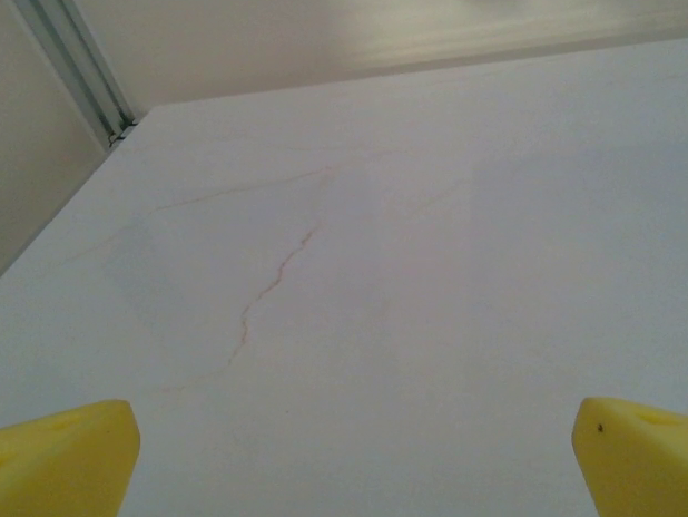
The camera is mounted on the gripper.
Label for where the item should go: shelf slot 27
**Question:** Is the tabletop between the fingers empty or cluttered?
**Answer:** Empty

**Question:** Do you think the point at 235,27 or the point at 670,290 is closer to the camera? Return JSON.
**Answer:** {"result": "point at 670,290"}

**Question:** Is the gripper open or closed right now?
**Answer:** The gripper is open, with its two yellow fingers spread wide apart.

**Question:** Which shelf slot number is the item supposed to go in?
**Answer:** The item should go in shelf slot 27.

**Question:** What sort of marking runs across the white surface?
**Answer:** Thin, irregular reddish-brown veins run across it, like those in marble.

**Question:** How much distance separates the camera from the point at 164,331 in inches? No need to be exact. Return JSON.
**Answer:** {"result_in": 9}

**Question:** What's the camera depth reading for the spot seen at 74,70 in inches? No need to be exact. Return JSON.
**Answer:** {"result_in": 17}

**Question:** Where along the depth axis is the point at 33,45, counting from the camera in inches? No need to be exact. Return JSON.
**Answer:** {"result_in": 16}

